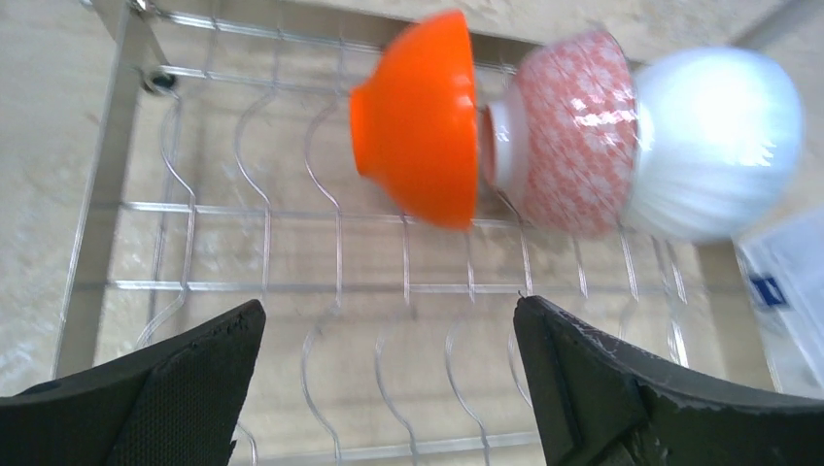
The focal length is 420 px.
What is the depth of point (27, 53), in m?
0.261
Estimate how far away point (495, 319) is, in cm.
29.1
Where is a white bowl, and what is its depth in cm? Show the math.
Position in the image: (719, 102)
Edges: (706, 242), (725, 48)
Apparent span = √((725 − 706)² + (242 − 48)²) = 195 px
Actual span ≈ 10.5 cm
Depth = focal length × actual span ÷ apparent span = 420 × 10.5 ÷ 195 = 22.6 cm
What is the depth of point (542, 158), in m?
0.202
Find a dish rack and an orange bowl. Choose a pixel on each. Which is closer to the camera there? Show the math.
Dish rack: pixel (232, 216), depth ≈ 26.6 cm
Orange bowl: pixel (413, 123), depth ≈ 18.0 cm
Comparison: 18.0 < 26.6
Answer: orange bowl
